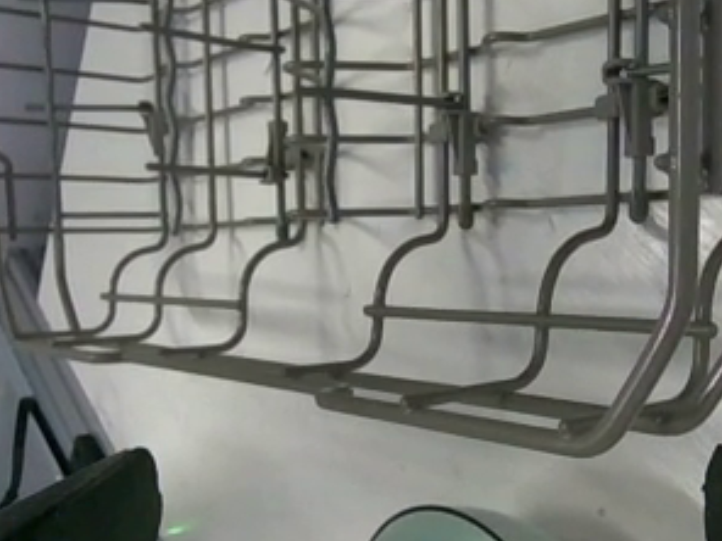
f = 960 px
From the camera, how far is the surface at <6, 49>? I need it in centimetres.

Maybe 71.4 cm.

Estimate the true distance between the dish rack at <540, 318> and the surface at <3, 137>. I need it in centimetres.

About 53.9 cm, straight-line.

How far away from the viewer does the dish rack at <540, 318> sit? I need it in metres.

Roughly 0.341 m.

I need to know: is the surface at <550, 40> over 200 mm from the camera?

yes

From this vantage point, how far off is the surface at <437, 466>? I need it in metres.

It's roughly 0.395 m from the lens.

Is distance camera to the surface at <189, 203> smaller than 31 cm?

no

